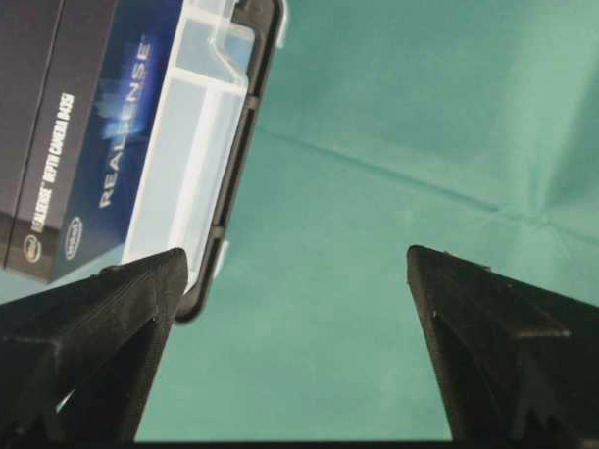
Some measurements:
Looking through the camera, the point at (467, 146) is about 364 millimeters away.
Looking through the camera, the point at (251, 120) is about 280 millimeters away.
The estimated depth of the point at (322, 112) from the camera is 371 millimeters.
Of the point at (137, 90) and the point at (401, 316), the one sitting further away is the point at (401, 316).
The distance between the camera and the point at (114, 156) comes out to 307 millimeters.
